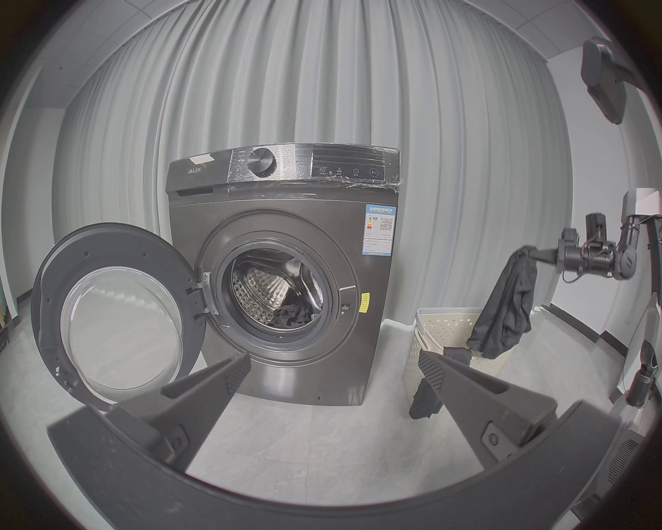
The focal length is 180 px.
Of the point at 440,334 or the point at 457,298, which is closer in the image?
the point at 440,334

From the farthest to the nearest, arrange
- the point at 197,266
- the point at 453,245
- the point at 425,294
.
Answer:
the point at 425,294, the point at 453,245, the point at 197,266

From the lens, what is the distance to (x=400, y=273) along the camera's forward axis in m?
1.05

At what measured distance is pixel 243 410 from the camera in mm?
523

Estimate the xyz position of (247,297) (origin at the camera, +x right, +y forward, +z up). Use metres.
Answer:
(-0.268, 0.538, -0.109)

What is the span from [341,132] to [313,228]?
2.375ft

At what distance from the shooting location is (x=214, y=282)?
0.44 metres

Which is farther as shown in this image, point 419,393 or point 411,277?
point 411,277

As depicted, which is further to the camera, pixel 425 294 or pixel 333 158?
pixel 425 294

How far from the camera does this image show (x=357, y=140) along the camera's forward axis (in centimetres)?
76.3

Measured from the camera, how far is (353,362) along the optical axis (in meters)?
0.50

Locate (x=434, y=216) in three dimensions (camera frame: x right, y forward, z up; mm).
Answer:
(571, 886, 260)

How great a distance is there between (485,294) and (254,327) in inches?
56.37

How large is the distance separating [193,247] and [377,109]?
3.472 feet

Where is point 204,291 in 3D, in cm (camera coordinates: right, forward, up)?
(-35.9, 44.3, -8.0)

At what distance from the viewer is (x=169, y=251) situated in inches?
12.90

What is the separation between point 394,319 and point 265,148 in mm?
1170

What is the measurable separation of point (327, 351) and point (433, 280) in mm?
864

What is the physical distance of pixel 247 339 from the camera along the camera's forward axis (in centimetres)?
49.0

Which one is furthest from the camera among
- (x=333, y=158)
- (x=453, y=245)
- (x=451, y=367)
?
(x=453, y=245)

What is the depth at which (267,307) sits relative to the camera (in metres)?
0.56

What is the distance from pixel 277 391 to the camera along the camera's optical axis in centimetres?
55.3

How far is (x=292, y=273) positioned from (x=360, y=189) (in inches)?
11.53
